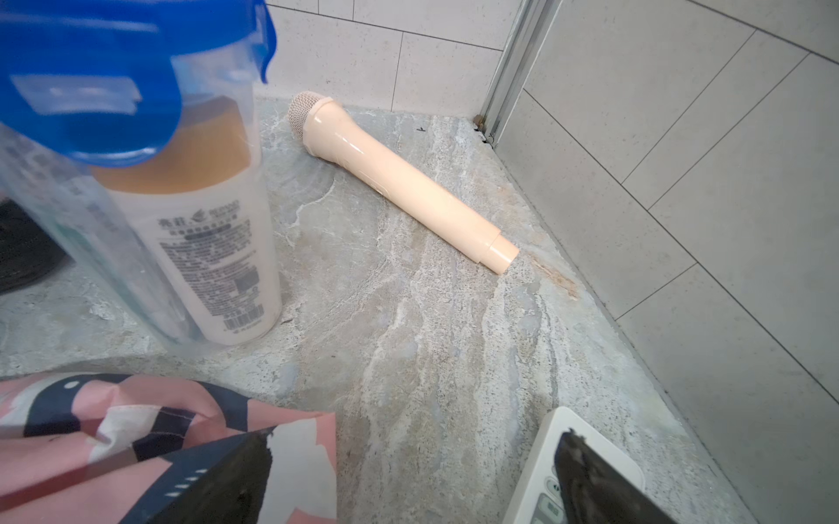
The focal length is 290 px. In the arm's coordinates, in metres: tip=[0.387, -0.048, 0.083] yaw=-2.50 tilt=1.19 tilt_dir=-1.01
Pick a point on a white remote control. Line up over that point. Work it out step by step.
White remote control: pixel (534, 506)
Going straight down, the gripper lands at: (374, 486)
Error right in the image ≈ 0.076 m
Error up in the image ≈ -0.008 m
Image right, in the arm's axes = (cos(yaw), sin(yaw)) = (cos(-2.50), sin(-2.50)) = (-0.801, -0.598)
Image up, in the arm's axes = (-sin(yaw), cos(yaw)) = (0.598, -0.801)
Move = error right × image right + error up × image up = 0.076 × (-0.801, -0.598) + (-0.008) × (0.598, -0.801) = (-0.066, -0.039) m
New position = tip + move = (0.387, -0.048) + (-0.066, -0.039) = (0.321, -0.087) m
Distance to move = √((-0.066)² + (-0.039)²) = 0.077 m
Lined up to begin with (within 0.02 m)? 0.077 ≥ 0.02, so no
